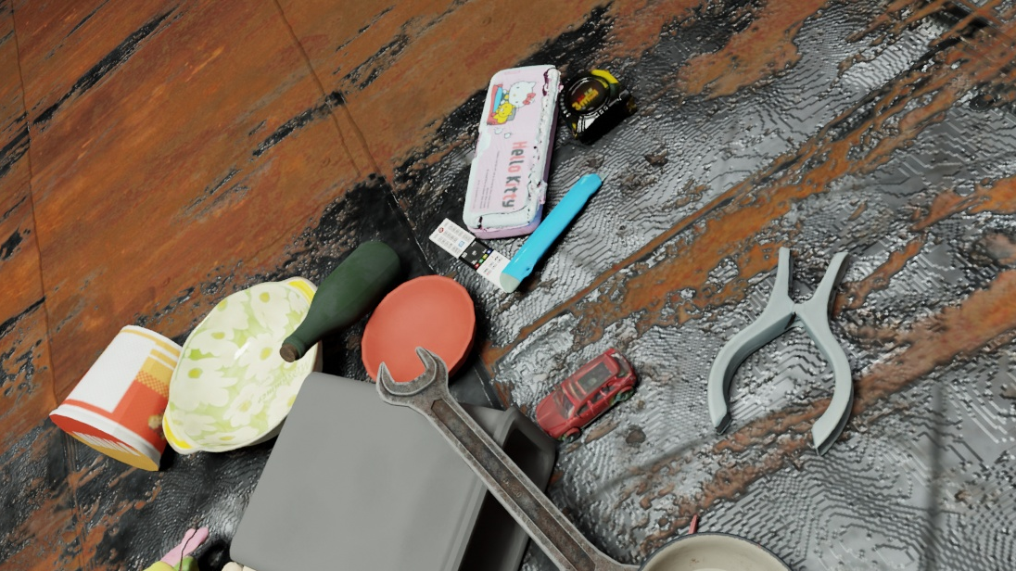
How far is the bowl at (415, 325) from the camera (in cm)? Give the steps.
Opposite edges: (364, 330), (475, 329)
Real span ≈ 10.6 cm
Apparent span = √((475 − 364)² + (330 − 329)²) = 111 px
Focal length ≈ 850 px
Distance from the camera = focal length × real span ÷ apparent span = 850 × 10.6 ÷ 111 = 81.2 cm
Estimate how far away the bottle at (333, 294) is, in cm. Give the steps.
Opposite edges: (282, 359), (392, 249)
Real span ≈ 15.0 cm
Apparent span = √((392 − 282)² + (359 − 249)²) = 156 px
Distance from the camera = focal length × real span ÷ apparent span = 850 × 15.0 ÷ 156 = 81.7 cm
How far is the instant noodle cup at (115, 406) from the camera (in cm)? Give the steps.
Opposite edges: (158, 333), (98, 451)
Real span ≈ 14.6 cm
Apparent span = √((158 − 98)² + (451 − 333)²) = 132 px
Distance from the camera = focal length × real span ÷ apparent span = 850 × 14.6 ÷ 132 = 94.0 cm
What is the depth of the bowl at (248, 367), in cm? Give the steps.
Opposite edges: (301, 277), (183, 453)
Real span ≈ 22.2 cm
Apparent span = √((301 − 183)² + (453 − 277)²) = 212 px
Distance from the camera = focal length × real span ÷ apparent span = 850 × 22.2 ÷ 212 = 89.0 cm
